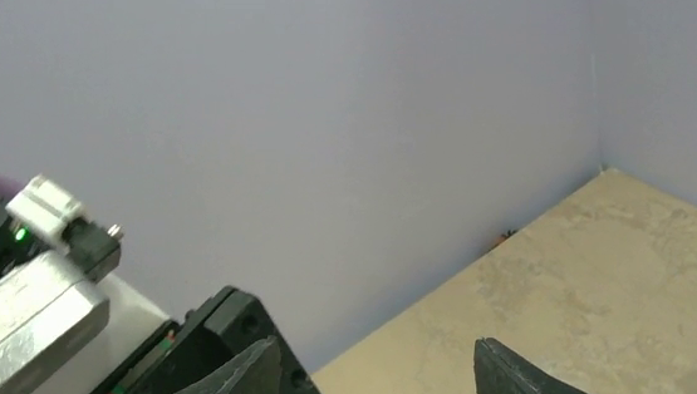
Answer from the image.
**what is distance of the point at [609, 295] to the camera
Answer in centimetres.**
The camera is 69.6 cm from the point at [609, 295].

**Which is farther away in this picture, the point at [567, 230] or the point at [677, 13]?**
The point at [567, 230] lies farther out.

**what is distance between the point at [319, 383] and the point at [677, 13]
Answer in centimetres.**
Around 67.0 cm, point to point.

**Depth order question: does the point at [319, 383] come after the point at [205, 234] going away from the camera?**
Yes.

